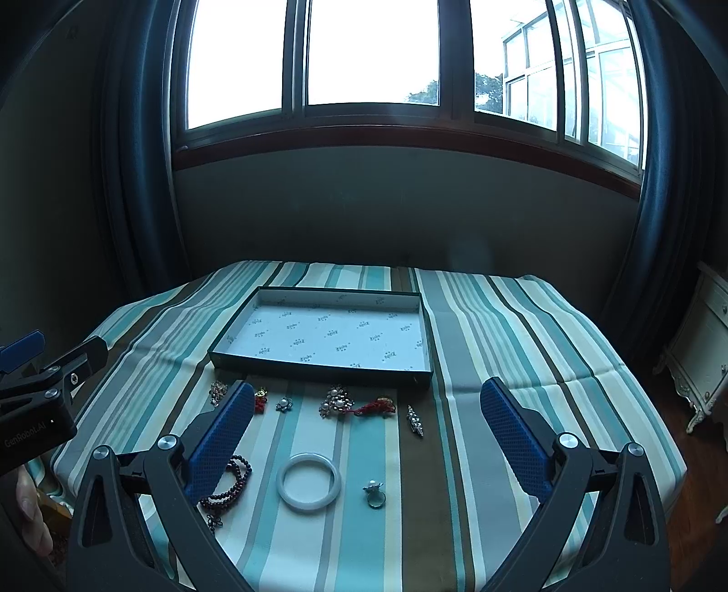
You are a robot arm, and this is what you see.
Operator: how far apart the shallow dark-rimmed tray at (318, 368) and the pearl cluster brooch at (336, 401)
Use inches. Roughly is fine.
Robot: Around 2 inches
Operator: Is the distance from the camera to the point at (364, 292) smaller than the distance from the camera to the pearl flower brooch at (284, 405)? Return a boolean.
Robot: False
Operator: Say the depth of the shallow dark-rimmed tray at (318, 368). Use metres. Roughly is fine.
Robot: Around 0.36 metres
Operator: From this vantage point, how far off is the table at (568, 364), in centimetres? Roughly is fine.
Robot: Around 39 centimetres
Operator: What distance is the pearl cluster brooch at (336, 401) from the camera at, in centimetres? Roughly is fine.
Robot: Around 33 centimetres
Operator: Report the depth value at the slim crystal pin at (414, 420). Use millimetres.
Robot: Around 311 millimetres
